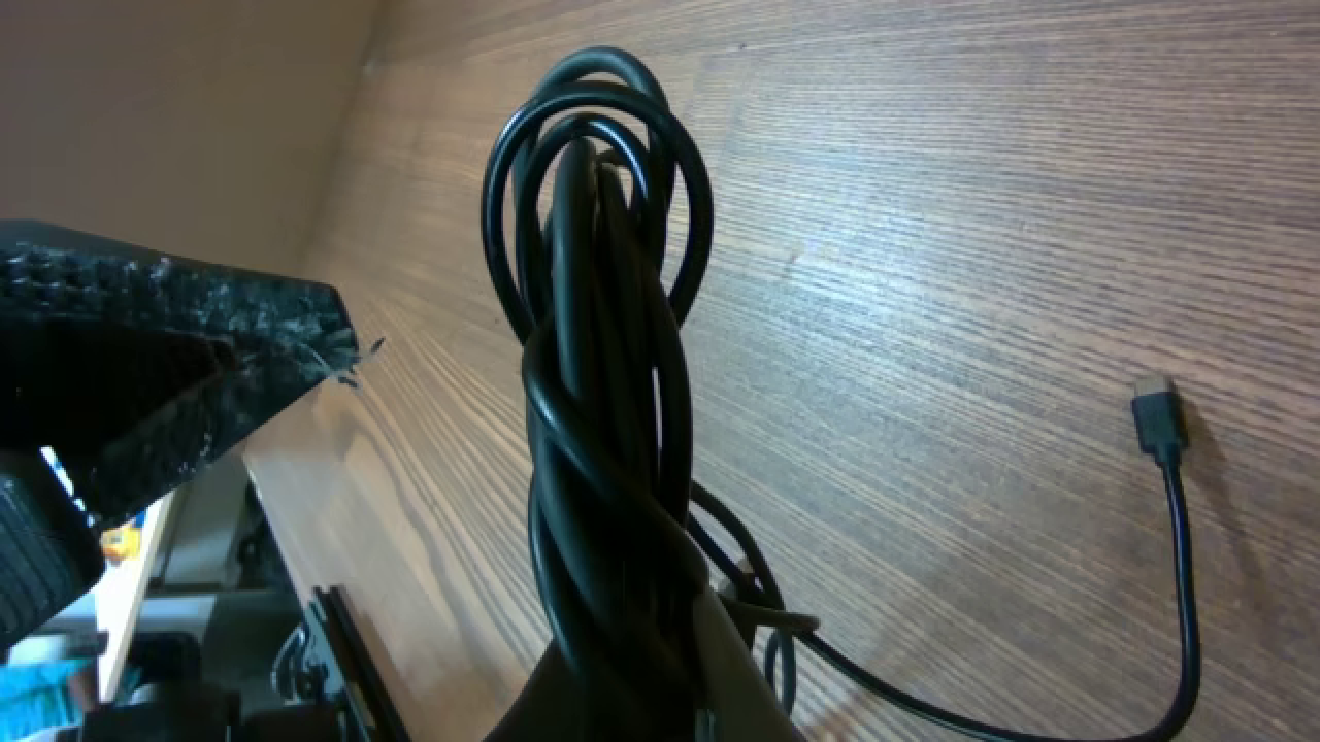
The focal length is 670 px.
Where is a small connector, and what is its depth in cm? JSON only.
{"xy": [1158, 405], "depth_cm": 17.9}
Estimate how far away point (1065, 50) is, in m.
0.216
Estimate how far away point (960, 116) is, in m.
0.238
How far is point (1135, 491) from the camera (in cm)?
18.2
